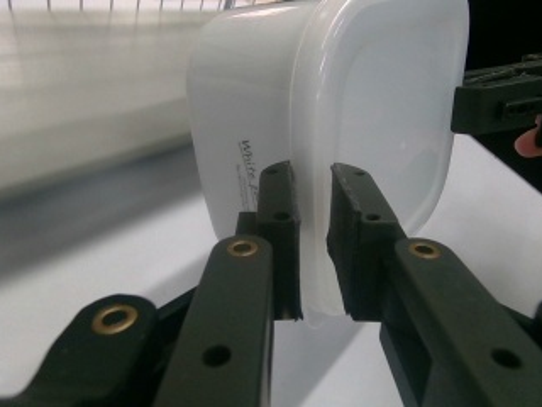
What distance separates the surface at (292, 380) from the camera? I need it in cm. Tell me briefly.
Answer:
The surface at (292, 380) sits about 19.9 cm away.
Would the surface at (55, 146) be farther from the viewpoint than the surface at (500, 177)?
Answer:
No.
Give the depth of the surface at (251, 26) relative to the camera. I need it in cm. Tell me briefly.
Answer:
13.4 cm or so.
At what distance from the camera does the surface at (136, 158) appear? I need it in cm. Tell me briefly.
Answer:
24.6 cm or so.
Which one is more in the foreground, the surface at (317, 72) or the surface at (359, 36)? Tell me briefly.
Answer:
The surface at (317, 72), by the look of it.
